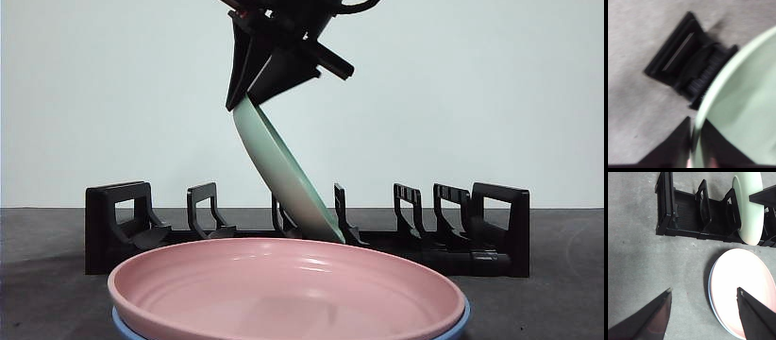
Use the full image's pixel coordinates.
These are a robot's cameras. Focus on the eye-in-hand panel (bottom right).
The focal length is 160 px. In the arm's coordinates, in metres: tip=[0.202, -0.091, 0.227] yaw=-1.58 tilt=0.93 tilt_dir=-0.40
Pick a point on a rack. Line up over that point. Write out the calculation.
Rack: pixel (684, 217)
Going straight down, the gripper lands at: (651, 319)
Error right in the image ≈ 0.039 m
Error up in the image ≈ 0.226 m
Image right, in the arm's axes = (cos(yaw), sin(yaw)) = (cos(-1.58), sin(-1.58)) = (-0.009, -1.000)
Image up, in the arm's axes = (-sin(yaw), cos(yaw)) = (1.000, -0.009)
Move = error right × image right + error up × image up = 0.039 × (-0.009, -1.000) + 0.226 × (1.000, -0.009) = (0.226, -0.041) m
Target = tip + move = (0.202, -0.091) + (0.226, -0.041) = (0.428, -0.132) m
Distance to move = √(0.226² + (-0.041)²) = 0.230 m
Lined up before moving (within 0.02 m)? 0.230 ≥ 0.02, so no
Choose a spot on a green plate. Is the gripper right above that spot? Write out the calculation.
Green plate: pixel (748, 206)
Going straight down, the gripper lands at: (651, 319)
Error right in the image ≈ 0.121 m
Error up in the image ≈ 0.190 m
Image right, in the arm's axes = (cos(yaw), sin(yaw)) = (cos(-1.58), sin(-1.58)) = (-0.009, -1.000)
Image up, in the arm's axes = (-sin(yaw), cos(yaw)) = (1.000, -0.009)
Move = error right × image right + error up × image up = 0.121 × (-0.009, -1.000) + 0.190 × (1.000, -0.009) = (0.189, -0.123) m
Target = tip + move = (0.202, -0.091) + (0.189, -0.123) = (0.391, -0.214) m
Distance to move = √(0.189² + (-0.123)²) = 0.225 m
Lined up (within 0.02 m)? 0.225 ≥ 0.02, so no
